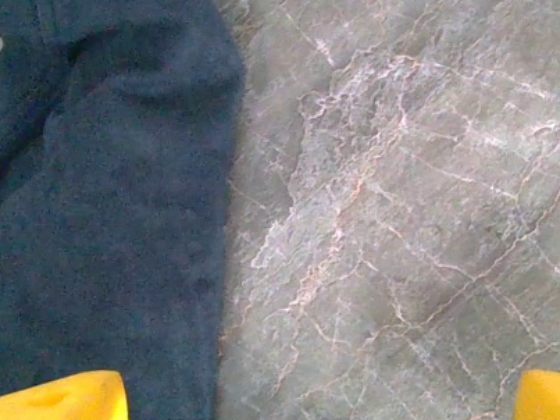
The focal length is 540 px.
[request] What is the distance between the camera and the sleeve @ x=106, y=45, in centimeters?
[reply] Approximately 19.9cm
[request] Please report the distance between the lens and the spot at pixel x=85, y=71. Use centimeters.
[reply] Approximately 20.6cm
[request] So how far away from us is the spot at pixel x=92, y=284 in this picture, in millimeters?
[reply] Approximately 206mm
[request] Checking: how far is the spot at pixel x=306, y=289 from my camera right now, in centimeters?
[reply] Approximately 20.0cm
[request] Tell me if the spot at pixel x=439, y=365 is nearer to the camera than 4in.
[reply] No
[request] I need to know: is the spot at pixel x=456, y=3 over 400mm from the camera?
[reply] No
